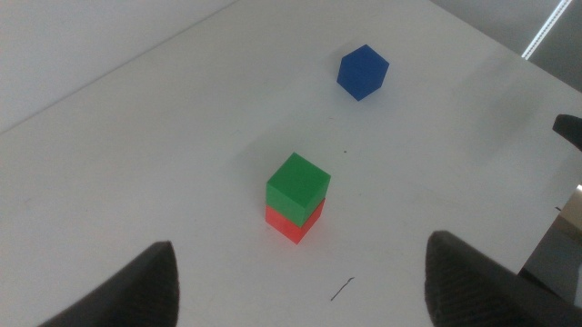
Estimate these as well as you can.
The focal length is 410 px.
The dark-blue cube located at (365,64) — how wide is it in reality? (in mm) Around 73 millimeters across.
Determine whether the green cube located at (297,184) or the dark-blue cube located at (365,64) is closer to the camera. The green cube is the nearer one.
How wide does the green cube located at (297,184) measure? (in mm) My estimate is 57 millimeters.
Estimate the distance that separates the dark-blue cube located at (365,64) and the green cube located at (297,184). (in mm) About 269 millimeters apart.
